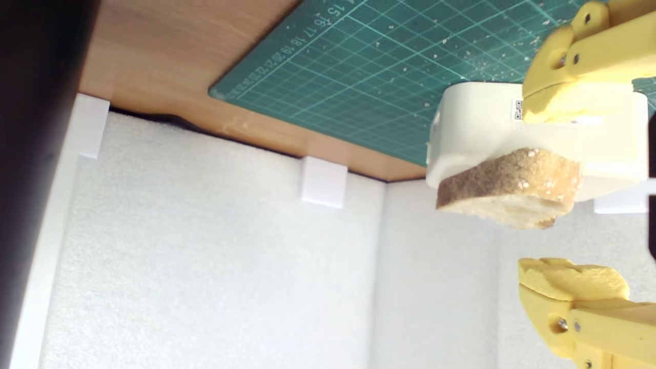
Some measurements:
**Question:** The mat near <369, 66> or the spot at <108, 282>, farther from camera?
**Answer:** the spot at <108, 282>

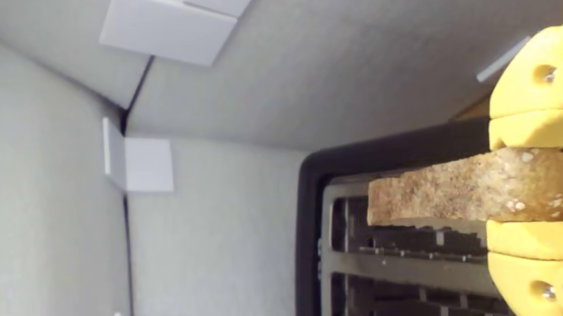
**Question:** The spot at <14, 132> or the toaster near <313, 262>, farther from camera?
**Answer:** the toaster near <313, 262>

